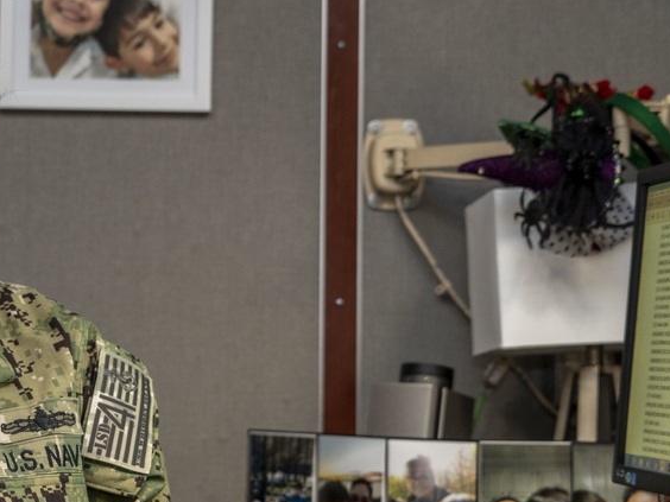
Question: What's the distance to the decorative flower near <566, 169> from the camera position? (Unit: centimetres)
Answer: around 188 cm

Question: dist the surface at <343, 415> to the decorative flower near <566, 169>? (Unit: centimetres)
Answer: around 45 cm

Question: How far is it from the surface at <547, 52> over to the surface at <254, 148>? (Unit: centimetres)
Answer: around 38 cm

